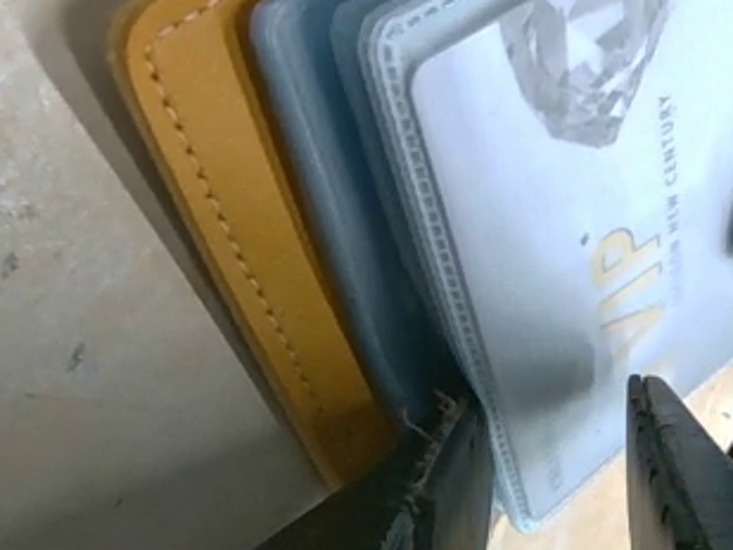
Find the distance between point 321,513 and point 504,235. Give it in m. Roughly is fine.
Roughly 0.04 m.

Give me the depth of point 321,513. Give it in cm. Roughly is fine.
Roughly 10 cm.

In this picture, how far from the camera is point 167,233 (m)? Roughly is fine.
Roughly 0.11 m.

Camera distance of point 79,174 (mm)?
Roughly 105 mm.

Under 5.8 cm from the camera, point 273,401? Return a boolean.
False

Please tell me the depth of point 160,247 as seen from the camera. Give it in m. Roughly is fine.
Roughly 0.11 m.

